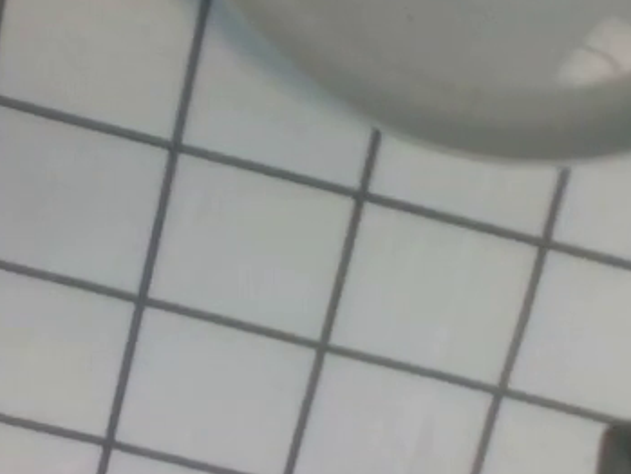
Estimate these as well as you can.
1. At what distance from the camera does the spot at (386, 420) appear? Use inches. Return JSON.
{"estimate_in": 11.5}
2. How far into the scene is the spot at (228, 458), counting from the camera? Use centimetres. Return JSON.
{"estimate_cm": 29.0}
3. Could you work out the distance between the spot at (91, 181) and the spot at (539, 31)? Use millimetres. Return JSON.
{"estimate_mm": 117}
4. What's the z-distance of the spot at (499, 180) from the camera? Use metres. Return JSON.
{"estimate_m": 0.284}
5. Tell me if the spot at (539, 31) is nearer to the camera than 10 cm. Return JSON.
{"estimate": false}
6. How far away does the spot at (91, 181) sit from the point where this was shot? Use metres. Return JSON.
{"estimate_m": 0.276}
